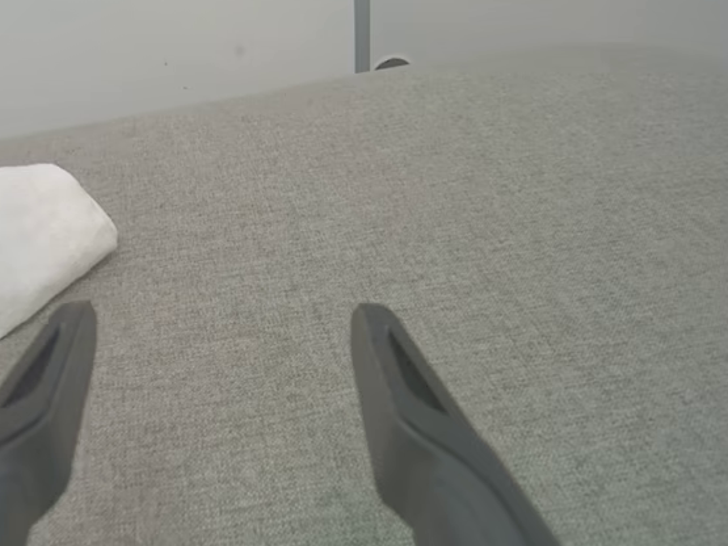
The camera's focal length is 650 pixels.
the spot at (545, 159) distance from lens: 268 mm
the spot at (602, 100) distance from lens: 306 mm
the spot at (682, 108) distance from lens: 303 mm
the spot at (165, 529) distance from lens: 149 mm
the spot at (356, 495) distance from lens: 158 mm
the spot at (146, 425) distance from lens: 168 mm
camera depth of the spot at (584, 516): 159 mm
